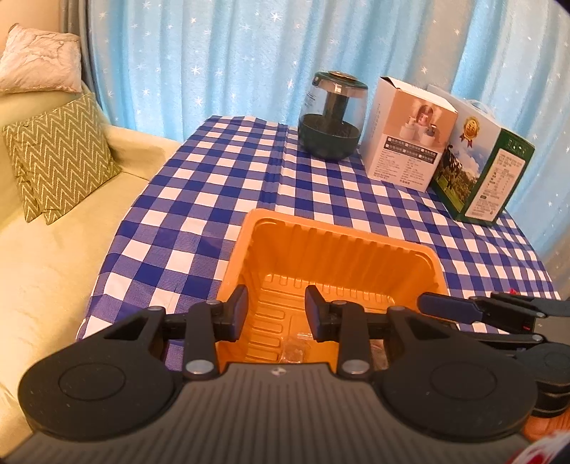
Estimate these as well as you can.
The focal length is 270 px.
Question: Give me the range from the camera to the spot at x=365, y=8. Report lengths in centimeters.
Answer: 49.2cm.

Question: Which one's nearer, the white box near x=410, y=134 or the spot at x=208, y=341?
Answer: The spot at x=208, y=341.

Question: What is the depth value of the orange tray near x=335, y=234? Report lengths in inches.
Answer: 10.1in.

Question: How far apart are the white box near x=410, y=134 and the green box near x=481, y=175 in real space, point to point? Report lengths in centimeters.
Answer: 15.0cm.

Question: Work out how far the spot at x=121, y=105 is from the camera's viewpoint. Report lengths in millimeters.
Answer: 939mm.

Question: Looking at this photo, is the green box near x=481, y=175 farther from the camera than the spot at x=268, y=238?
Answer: Yes.

